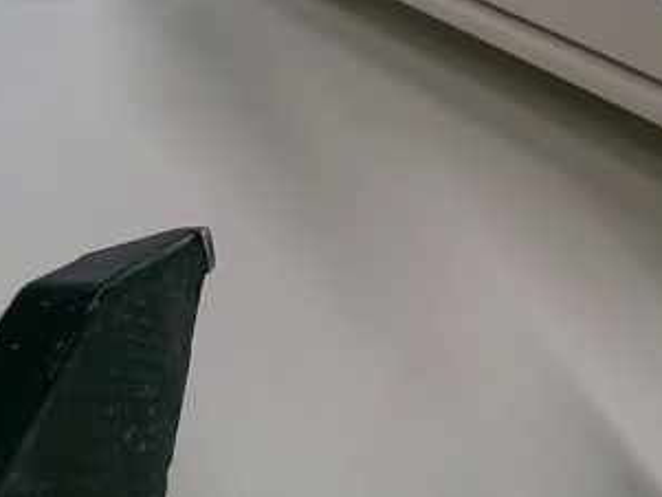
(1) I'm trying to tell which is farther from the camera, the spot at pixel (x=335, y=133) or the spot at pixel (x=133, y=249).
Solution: the spot at pixel (x=335, y=133)
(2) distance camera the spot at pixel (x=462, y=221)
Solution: 202 mm
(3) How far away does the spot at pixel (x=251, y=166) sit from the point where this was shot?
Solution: 229 mm
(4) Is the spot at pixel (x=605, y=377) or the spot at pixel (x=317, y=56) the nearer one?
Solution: the spot at pixel (x=605, y=377)
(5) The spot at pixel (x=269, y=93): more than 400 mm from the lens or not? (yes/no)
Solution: no
